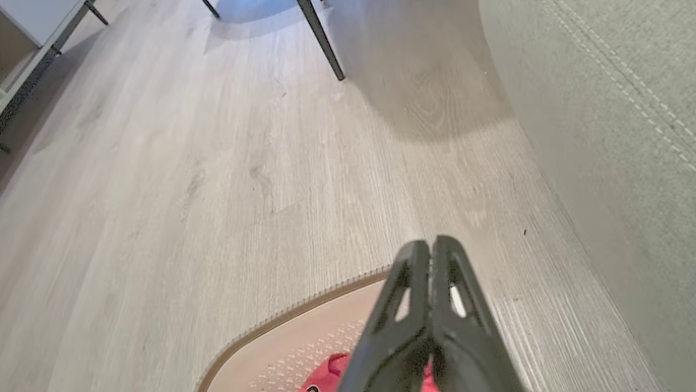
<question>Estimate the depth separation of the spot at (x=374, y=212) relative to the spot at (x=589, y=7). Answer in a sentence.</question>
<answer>I'd say 19.0 in.</answer>
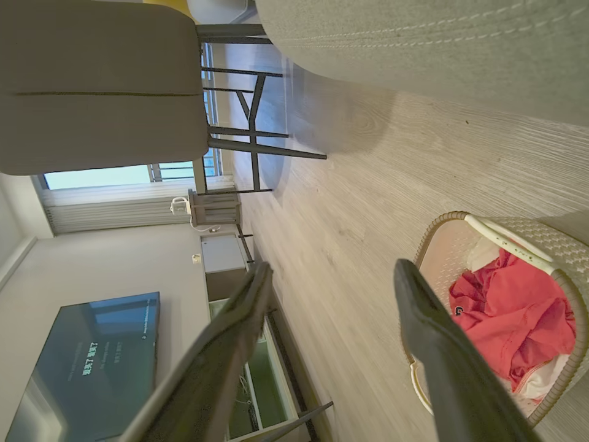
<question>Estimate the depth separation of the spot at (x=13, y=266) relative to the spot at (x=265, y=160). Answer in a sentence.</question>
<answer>I'd say 37.3 in.</answer>
